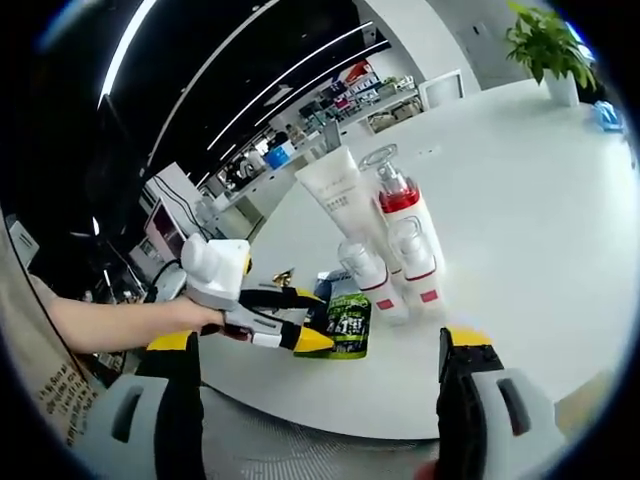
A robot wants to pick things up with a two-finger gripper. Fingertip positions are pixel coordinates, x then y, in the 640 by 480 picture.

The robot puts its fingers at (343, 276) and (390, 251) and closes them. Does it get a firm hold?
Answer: Yes

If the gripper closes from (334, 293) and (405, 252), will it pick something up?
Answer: No

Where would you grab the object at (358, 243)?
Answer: [[340, 280], [393, 249]]

